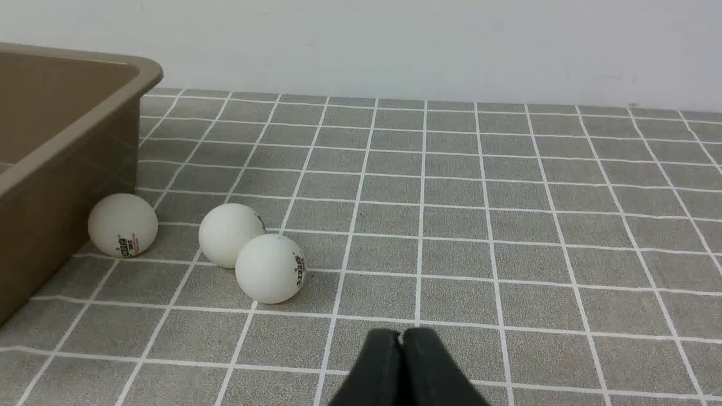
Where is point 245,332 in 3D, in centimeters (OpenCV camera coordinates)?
(-6.5, 7.3, 32.7)

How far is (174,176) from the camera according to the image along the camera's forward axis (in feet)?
1.52

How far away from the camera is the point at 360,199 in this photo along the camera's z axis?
1.434 ft

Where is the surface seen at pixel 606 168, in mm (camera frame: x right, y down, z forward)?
(204, -29, 478)

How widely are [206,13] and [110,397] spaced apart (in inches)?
14.88

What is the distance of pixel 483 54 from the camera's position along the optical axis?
556mm

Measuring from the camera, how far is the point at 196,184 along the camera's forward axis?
0.45 meters

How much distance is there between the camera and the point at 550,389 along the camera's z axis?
29.4 centimetres

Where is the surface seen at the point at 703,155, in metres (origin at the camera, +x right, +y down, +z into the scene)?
(0.297, -0.041, 0.498)

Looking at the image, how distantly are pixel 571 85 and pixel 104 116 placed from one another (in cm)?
42.5

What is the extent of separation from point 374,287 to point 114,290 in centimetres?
15.7

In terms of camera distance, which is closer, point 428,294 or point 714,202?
point 428,294

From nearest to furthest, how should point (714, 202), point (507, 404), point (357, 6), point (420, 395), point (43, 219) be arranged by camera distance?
point (420, 395), point (507, 404), point (43, 219), point (714, 202), point (357, 6)

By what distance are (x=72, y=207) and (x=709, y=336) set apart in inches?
15.10

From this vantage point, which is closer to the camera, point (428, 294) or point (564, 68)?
point (428, 294)

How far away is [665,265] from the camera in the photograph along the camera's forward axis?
375 mm

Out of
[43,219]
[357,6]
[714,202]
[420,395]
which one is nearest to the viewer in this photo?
[420,395]

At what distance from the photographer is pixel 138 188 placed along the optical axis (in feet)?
1.47

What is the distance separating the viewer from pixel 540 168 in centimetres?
47.7

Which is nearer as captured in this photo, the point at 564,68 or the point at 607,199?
the point at 607,199

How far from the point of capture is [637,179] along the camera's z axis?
463 millimetres

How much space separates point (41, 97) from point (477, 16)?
0.36 m

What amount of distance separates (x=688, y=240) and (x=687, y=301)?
68 mm
